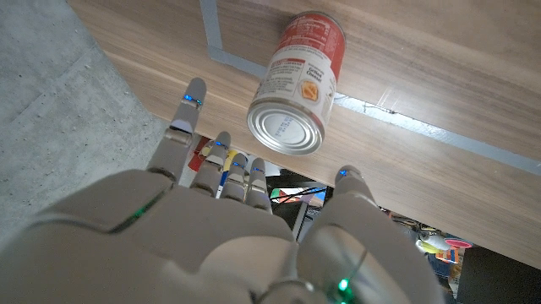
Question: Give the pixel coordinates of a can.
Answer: (299, 84)

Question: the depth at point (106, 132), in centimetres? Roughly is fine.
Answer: Roughly 39 cm.

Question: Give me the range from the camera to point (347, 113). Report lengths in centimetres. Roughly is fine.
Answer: Roughly 25 cm.

